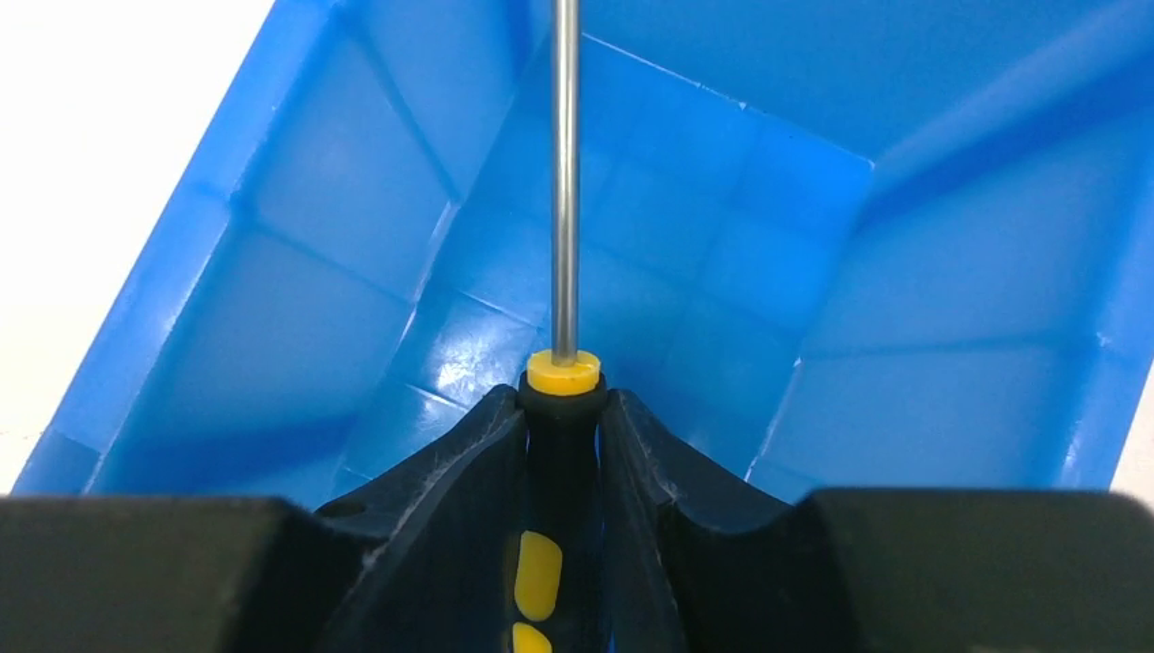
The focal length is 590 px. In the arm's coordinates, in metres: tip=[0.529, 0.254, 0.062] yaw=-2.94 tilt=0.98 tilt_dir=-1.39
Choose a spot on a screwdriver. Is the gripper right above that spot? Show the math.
Screwdriver: at (564, 272)
Where the gripper would land: (560, 398)
Offset right in the picture ≈ 0.000 m
Offset up in the picture ≈ 0.026 m
Picture right, in the arm's axes = (cos(yaw), sin(yaw)) = (cos(-2.94), sin(-2.94)) = (-0.980, -0.200)
Picture up, in the arm's axes = (-sin(yaw), cos(yaw)) = (0.200, -0.980)
Move = offset right × picture right + offset up × picture up = 0.000 × (-0.980, -0.200) + 0.026 × (0.200, -0.980) = (0.005, -0.025) m
Goal = tip + move = (0.529, 0.254) + (0.005, -0.025) = (0.534, 0.229) m
Length of the move = √(0.005² + (-0.025)²) = 0.025 m
Lined up (within 0.02 m)? 0.025 ≥ 0.02, so no
